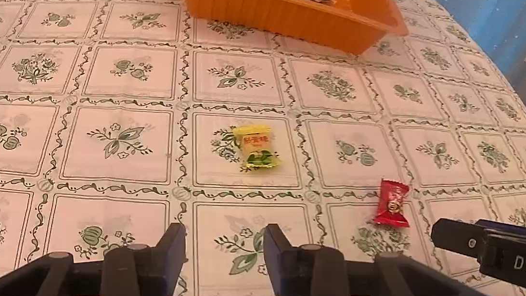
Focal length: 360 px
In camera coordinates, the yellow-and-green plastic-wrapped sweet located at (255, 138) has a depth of 285 mm.
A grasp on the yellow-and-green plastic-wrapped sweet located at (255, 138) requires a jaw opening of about 26 mm.
